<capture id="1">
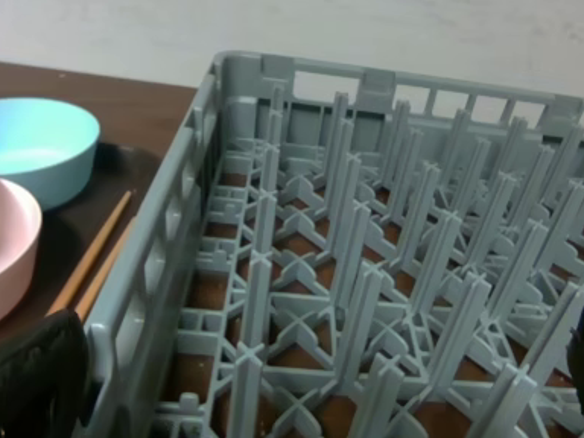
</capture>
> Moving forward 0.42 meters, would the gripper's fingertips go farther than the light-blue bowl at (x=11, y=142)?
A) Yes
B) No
A)
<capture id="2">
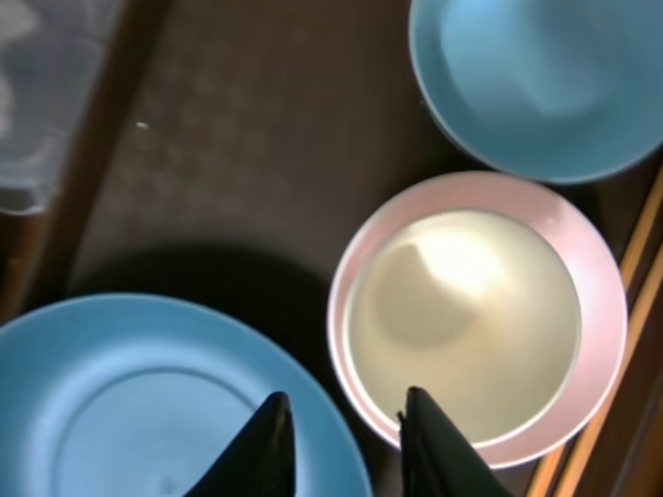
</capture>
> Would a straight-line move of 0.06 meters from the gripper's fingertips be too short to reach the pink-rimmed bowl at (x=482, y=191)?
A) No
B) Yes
B)
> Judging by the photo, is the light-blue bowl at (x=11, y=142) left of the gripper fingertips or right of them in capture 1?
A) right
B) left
B)
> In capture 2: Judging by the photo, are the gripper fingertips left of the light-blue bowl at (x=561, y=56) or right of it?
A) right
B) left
B)
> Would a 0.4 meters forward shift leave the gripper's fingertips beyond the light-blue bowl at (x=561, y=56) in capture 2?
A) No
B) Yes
B)
